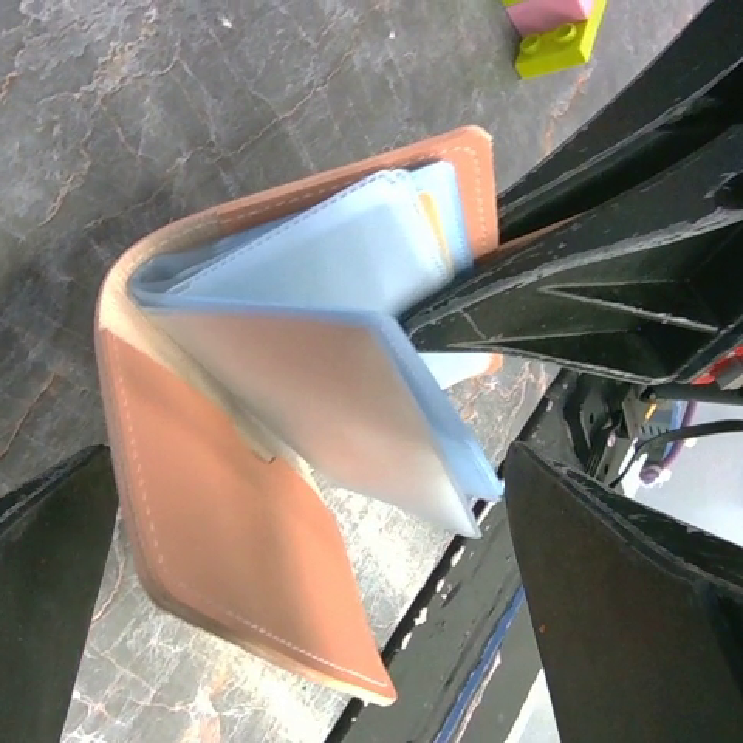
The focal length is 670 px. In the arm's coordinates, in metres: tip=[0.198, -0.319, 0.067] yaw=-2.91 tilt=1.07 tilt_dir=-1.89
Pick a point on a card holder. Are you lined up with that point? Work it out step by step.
Card holder: pixel (236, 540)
Spot straight below the gripper: (248, 447)
Offset right in the image ≈ -0.024 m
Offset up in the image ≈ -0.014 m
Image right, in the arm's axes = (cos(yaw), sin(yaw)) = (cos(-2.91), sin(-2.91)) = (-0.973, -0.230)
Image up, in the arm's axes = (-sin(yaw), cos(yaw)) = (0.230, -0.973)
Move = offset right × image right + offset up × image up = -0.024 × (-0.973, -0.230) + (-0.014) × (0.230, -0.973) = (0.020, 0.019) m
Target = tip + move = (0.198, -0.319) + (0.020, 0.019) = (0.218, -0.300) m
Length of the move = √(0.020² + 0.019²) = 0.028 m
Lined up (within 0.02 m)? 0.028 ≥ 0.02, so no
